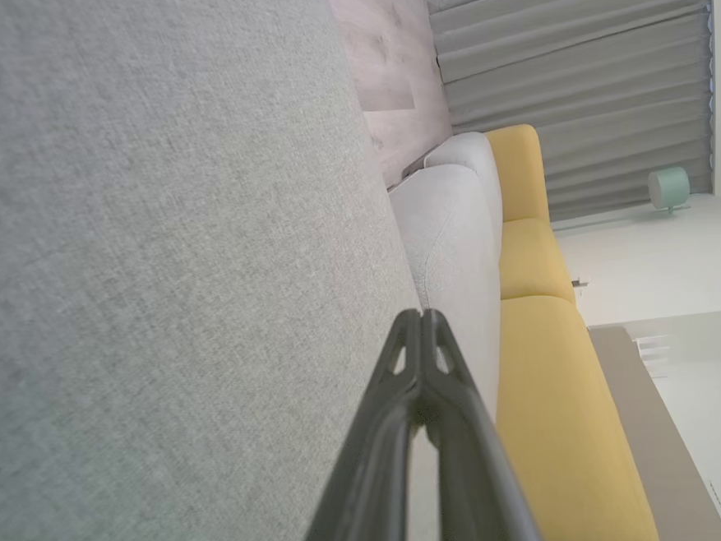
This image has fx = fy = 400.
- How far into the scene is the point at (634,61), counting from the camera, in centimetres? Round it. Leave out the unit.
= 279
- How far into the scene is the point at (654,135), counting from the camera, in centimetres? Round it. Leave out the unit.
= 292
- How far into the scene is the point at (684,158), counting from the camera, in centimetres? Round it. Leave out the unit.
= 290
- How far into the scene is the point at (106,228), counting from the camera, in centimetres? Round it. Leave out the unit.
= 13
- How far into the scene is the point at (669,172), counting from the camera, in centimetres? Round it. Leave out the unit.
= 258
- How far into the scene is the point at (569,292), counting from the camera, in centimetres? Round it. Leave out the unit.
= 167
